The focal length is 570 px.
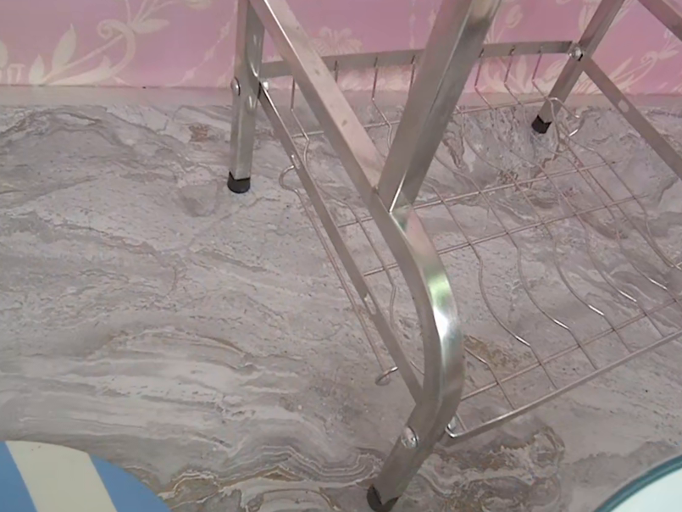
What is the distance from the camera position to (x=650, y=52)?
0.628 meters

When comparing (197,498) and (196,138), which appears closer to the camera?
(197,498)

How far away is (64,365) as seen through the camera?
31.8cm

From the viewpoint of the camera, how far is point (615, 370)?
40.0 cm

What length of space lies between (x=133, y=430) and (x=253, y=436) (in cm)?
6.2

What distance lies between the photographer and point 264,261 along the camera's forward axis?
0.389 meters

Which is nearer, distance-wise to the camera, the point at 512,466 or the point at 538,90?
the point at 512,466

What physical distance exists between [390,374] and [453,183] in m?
0.187

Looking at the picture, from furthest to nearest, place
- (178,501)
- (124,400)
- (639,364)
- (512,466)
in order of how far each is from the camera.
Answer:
(639,364) → (512,466) → (124,400) → (178,501)

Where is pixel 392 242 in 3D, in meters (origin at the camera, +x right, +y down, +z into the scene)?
(0.021, -0.005, 0.228)

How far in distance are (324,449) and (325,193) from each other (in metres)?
0.190

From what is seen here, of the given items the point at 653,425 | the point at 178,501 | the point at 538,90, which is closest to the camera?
the point at 178,501

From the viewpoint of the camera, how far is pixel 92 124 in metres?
0.428

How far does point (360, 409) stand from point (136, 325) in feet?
0.457

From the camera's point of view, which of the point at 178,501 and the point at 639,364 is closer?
the point at 178,501

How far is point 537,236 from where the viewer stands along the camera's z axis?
467 mm

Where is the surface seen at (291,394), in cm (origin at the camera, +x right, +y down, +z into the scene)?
(-2.9, 7.7, 33.6)

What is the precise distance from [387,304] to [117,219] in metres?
0.185

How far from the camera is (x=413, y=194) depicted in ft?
0.732

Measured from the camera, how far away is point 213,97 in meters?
0.477

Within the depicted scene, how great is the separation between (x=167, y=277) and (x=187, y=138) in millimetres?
121

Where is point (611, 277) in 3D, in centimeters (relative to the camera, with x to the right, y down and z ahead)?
(22.3, 1.7, 45.7)

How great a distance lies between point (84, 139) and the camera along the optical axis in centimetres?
41.8
